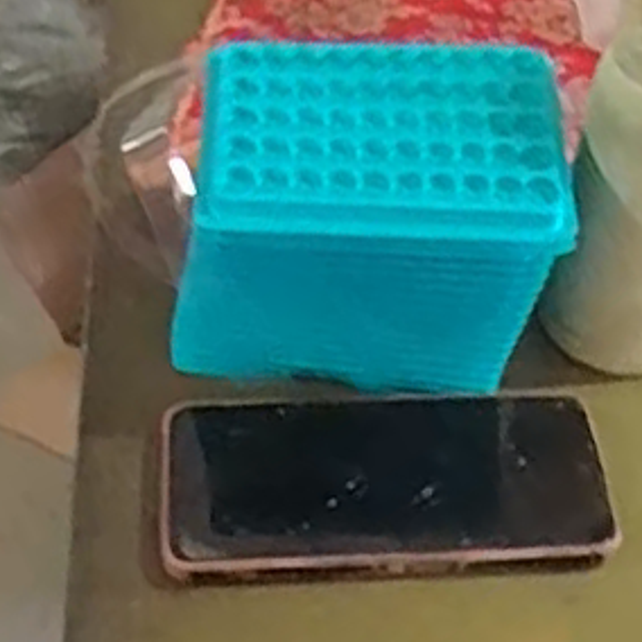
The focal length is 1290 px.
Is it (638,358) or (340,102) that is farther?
(638,358)

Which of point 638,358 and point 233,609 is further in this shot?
point 638,358

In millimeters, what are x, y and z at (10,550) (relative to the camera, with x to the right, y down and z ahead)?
(-306, 226, 1271)

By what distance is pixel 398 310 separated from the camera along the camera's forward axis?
485mm

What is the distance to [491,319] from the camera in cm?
48.7

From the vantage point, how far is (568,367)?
537 millimetres

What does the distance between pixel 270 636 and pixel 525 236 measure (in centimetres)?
16.7

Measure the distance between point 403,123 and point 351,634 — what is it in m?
0.182

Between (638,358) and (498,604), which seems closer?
(498,604)

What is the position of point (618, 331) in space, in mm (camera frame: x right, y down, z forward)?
(118, 4, 512)

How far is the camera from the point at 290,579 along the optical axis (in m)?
0.456

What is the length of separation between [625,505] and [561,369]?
0.067 m

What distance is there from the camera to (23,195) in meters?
1.239

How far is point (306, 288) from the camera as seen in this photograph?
0.475m

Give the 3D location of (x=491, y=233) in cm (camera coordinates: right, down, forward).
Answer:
(5.9, -3.0, 45.2)

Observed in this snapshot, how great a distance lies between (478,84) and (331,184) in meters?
0.073

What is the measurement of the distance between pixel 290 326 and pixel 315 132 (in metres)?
0.075

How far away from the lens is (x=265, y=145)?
1.510 ft

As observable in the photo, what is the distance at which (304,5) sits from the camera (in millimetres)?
694

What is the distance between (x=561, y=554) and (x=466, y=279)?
0.105 m

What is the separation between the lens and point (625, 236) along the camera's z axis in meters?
0.476
